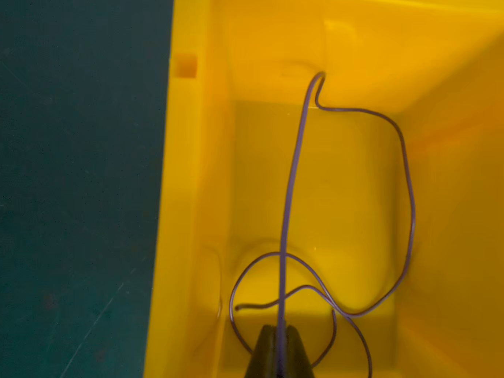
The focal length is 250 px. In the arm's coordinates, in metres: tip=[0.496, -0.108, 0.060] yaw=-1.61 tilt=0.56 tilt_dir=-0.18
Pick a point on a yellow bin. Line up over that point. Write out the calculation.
Yellow bin: pixel (443, 57)
Where the gripper would land: (280, 339)
Gap right in the picture ≈ 0.064 m
Gap up in the picture ≈ 0.103 m
Picture right, in the arm's axes = (cos(yaw), sin(yaw)) = (cos(-1.61), sin(-1.61)) = (-0.039, -0.999)
Picture up, in the arm's axes = (-sin(yaw), cos(yaw)) = (0.999, -0.039)
Move = gap right * picture right + gap up * picture up = 0.064 * (-0.039, -0.999) + 0.103 * (0.999, -0.039) = (0.100, -0.068) m
New position = tip + move = (0.496, -0.108) + (0.100, -0.068) = (0.596, -0.176) m
Distance to move = sqrt(0.100^2 + (-0.068)^2) = 0.121 m
Already lined up (within 0.02 m)? 0.121 >= 0.02, so no
